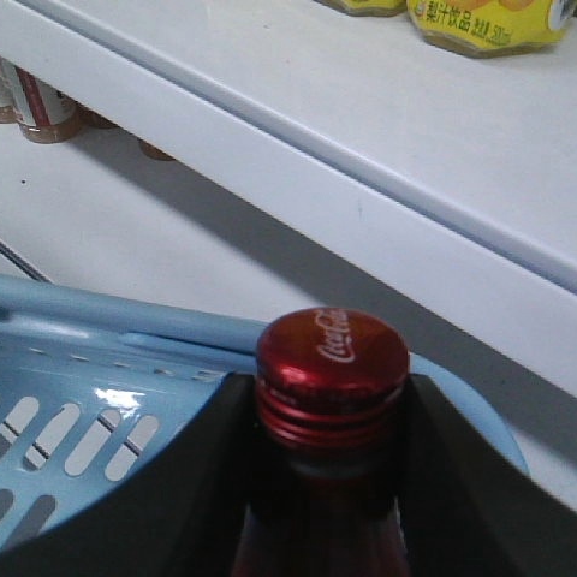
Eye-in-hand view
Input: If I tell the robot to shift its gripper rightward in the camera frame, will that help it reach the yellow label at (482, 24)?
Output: Yes.
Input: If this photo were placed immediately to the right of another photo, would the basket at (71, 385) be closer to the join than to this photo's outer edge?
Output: Yes.
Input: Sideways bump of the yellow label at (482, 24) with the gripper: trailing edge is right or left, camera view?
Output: Left.
